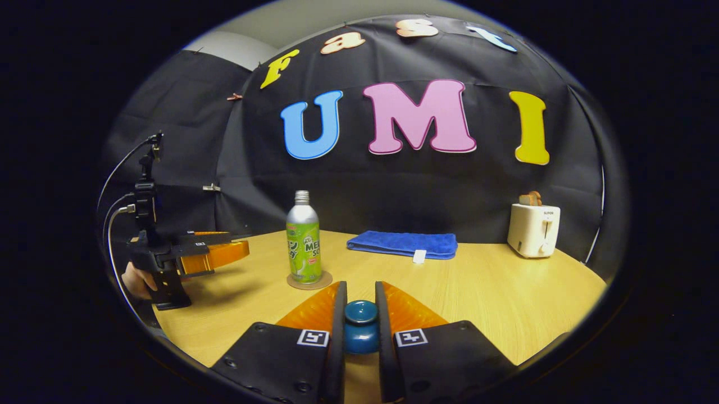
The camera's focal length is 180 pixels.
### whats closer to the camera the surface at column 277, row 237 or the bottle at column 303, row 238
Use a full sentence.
Of the bottle at column 303, row 238 and the surface at column 277, row 237, the one nearer the lens is the bottle at column 303, row 238.

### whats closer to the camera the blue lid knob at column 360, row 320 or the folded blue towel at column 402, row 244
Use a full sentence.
Of the folded blue towel at column 402, row 244 and the blue lid knob at column 360, row 320, the one nearer the lens is the blue lid knob.

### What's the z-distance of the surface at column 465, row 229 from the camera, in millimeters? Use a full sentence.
The camera sees the surface at column 465, row 229 at a depth of 577 mm.

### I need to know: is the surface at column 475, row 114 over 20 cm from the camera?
Yes.

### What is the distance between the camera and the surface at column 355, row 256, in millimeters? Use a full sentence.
The surface at column 355, row 256 has a depth from the camera of 502 mm.

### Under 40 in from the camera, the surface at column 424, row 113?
Yes.

